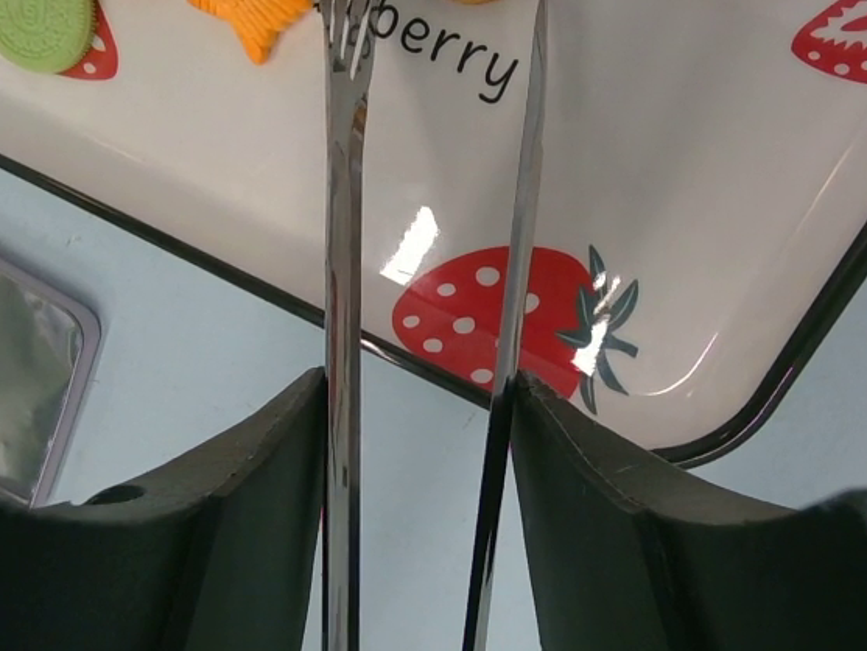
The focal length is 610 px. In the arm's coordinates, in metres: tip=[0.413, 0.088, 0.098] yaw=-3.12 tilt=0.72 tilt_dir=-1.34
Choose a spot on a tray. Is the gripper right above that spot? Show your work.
Tray: at (730, 130)
Spot straight below the gripper: (457, 320)
Error right in the picture ≈ 0.087 m
Error up in the picture ≈ 0.065 m
Picture right, in the arm's axes = (cos(yaw), sin(yaw)) = (cos(-3.12), sin(-3.12)) = (-1.000, -0.022)
Picture up, in the arm's axes = (-sin(yaw), cos(yaw)) = (0.022, -1.000)
Move = error right * picture right + error up * picture up = 0.087 * (-1.000, -0.022) + 0.065 * (0.022, -1.000) = (-0.086, -0.067) m
Target = tip + move = (0.413, 0.088) + (-0.086, -0.067) = (0.327, 0.021) m
Length of the move = sqrt((-0.086)^2 + (-0.067)^2) = 0.109 m
Lined up (within 0.02 m)? 0.109 >= 0.02, so no
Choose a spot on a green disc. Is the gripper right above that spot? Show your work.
Green disc: at (35, 0)
Spot straight below the gripper: (457, 320)
Error right in the picture ≈ -0.153 m
Error up in the picture ≈ 0.115 m
Picture right, in the arm's axes = (cos(yaw), sin(yaw)) = (cos(-3.12), sin(-3.12)) = (-1.000, -0.022)
Picture up, in the arm's axes = (-sin(yaw), cos(yaw)) = (0.022, -1.000)
Move = error right * picture right + error up * picture up = -0.153 * (-1.000, -0.022) + 0.115 * (0.022, -1.000) = (0.156, -0.112) m
Target = tip + move = (0.413, 0.088) + (0.156, -0.112) = (0.569, -0.024) m
Length of the move = sqrt(0.156^2 + (-0.112)^2) = 0.192 m
Lined up (within 0.02 m)? 0.192 >= 0.02, so no
